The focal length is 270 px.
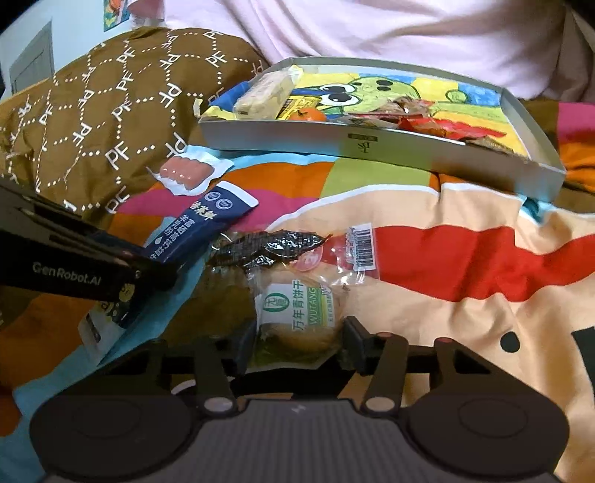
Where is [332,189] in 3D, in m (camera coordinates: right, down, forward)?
(0.025, -0.052, 0.207)

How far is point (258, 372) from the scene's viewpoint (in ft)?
0.493

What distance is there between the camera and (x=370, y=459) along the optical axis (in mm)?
39

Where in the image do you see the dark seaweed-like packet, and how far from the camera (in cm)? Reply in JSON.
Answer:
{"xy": [268, 243], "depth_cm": 19.6}

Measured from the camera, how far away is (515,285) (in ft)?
0.478

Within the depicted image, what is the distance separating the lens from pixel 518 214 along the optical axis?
170 mm

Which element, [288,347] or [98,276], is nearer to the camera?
[98,276]

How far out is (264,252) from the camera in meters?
0.194

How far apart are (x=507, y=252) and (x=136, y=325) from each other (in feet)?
0.886

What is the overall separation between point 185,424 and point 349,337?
0.082 m

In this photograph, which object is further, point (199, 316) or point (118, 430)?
point (199, 316)

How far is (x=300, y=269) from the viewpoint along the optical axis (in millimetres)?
189

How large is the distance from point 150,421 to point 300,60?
1.595 ft

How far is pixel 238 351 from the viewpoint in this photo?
3.61 inches

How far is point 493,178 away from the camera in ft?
0.578

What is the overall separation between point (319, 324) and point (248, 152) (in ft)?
0.706

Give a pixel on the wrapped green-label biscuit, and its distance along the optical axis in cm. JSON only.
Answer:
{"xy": [298, 316], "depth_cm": 14.1}

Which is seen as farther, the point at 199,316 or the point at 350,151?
the point at 350,151

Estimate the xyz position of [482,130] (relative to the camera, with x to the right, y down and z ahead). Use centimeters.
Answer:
(17.1, -11.9, 19.6)
